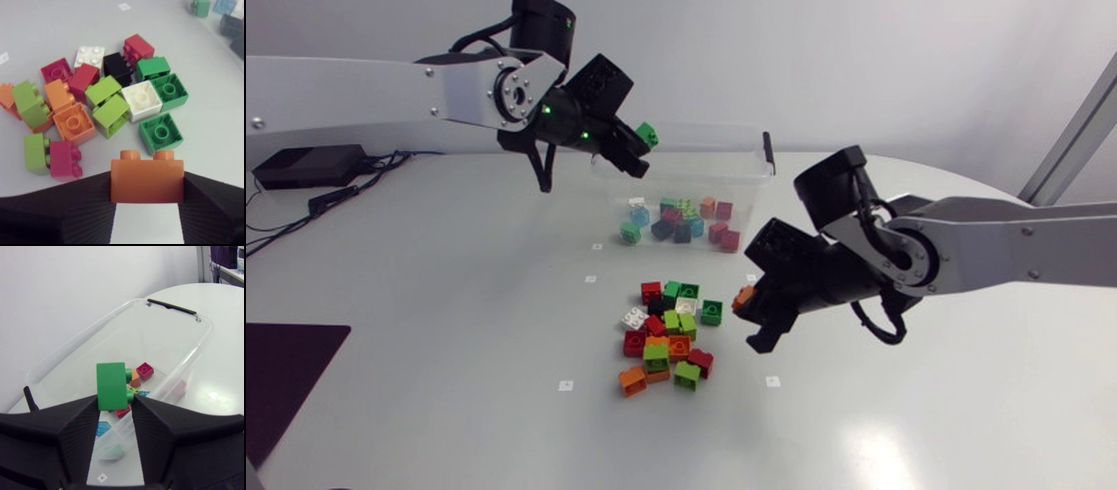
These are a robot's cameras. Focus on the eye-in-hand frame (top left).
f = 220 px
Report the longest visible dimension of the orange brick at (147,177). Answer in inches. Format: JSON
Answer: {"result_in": 1.3}
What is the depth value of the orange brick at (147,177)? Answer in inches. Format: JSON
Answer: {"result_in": 3.5}
